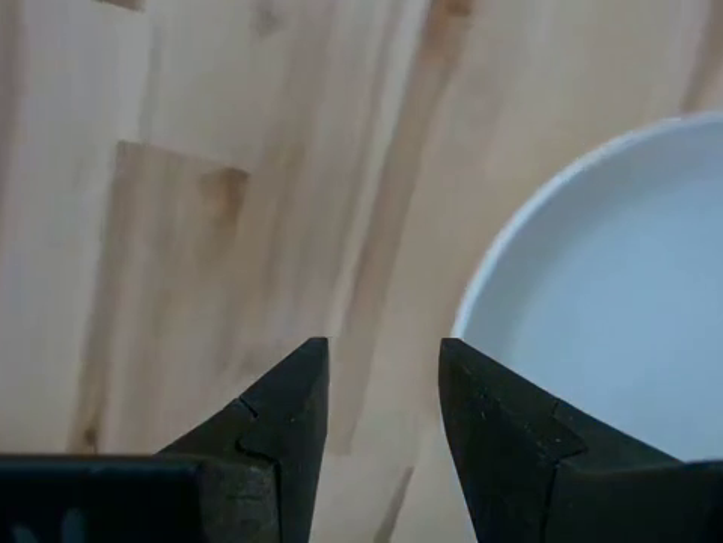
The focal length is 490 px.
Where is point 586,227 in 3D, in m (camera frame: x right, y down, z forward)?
(0.084, -0.017, 0.185)

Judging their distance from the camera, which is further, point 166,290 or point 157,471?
point 166,290

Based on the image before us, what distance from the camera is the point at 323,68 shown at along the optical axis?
0.538ft

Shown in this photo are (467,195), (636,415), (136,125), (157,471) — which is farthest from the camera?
(636,415)

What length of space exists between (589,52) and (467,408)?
15.1 centimetres

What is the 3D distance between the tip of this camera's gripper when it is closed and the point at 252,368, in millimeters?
87

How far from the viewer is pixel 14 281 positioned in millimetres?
161

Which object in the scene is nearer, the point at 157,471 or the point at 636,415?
the point at 157,471

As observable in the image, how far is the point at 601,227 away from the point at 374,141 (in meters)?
0.09

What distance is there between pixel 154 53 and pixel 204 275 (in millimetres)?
74

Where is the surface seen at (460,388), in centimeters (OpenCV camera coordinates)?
(1.8, 2.1, 9.0)

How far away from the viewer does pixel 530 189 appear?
184mm

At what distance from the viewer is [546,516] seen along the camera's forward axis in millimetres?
63

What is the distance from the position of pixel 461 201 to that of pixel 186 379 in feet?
0.40

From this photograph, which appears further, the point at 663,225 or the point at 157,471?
the point at 663,225

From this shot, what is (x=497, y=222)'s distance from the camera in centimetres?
18.4

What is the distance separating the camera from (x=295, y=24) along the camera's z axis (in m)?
0.16

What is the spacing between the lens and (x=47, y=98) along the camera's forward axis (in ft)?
0.50

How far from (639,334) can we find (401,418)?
103mm

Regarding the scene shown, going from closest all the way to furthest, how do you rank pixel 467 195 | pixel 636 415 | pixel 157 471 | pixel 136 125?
pixel 157 471
pixel 136 125
pixel 467 195
pixel 636 415

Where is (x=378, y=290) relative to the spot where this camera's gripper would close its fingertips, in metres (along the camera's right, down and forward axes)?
(0.000, -0.013, 0.073)

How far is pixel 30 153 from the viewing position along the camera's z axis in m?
0.15

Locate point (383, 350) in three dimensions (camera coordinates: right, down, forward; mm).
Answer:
(8, 30, 187)

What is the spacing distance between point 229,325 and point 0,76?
10.8 cm

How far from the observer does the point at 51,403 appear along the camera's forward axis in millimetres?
172

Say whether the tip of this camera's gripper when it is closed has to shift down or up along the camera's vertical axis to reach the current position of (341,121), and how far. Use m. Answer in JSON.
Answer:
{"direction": "up", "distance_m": 0.072}

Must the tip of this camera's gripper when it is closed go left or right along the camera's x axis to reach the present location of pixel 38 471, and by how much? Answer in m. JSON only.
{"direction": "left", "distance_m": 0.029}
